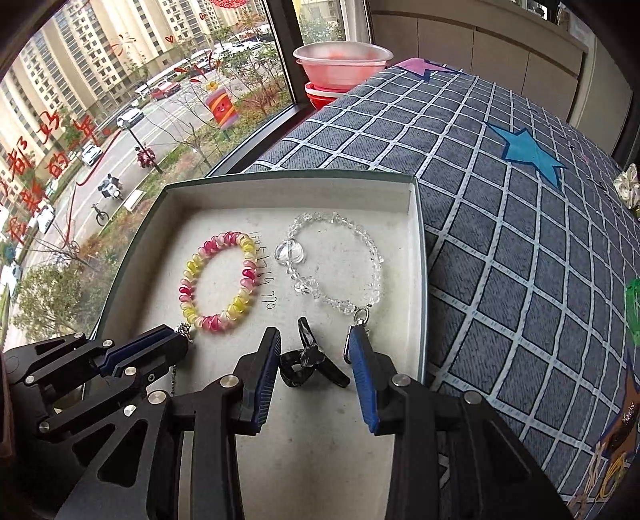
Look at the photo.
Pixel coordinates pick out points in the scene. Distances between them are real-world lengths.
The distance of the point at [203, 295] from the point at [509, 223] is about 239 millimetres.
The real-world distance between the point at [213, 295] and the point at [481, 221] is approximately 202 millimetres.
In camera coordinates, the point at [213, 295] has a depth of 157 millimetres.
In the comparison between the point at [203, 295] and the point at [239, 89], the closer to the camera is the point at [203, 295].
The camera sees the point at [509, 223] at a depth of 147 millimetres.
